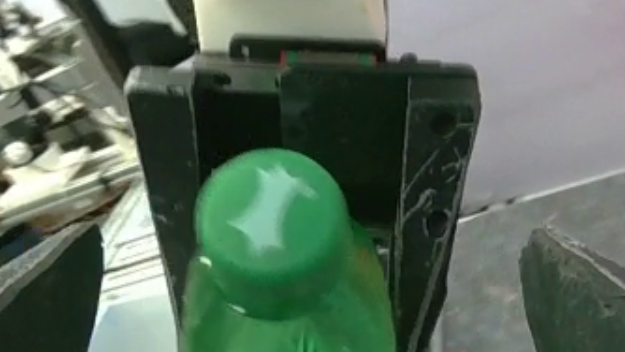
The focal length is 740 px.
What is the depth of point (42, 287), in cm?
11.8
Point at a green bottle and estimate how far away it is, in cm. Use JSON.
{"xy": [289, 324], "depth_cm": 15.8}
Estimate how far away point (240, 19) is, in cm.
22.8
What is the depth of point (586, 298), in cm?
11.4
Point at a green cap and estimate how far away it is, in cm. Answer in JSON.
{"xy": [272, 212], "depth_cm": 14.5}
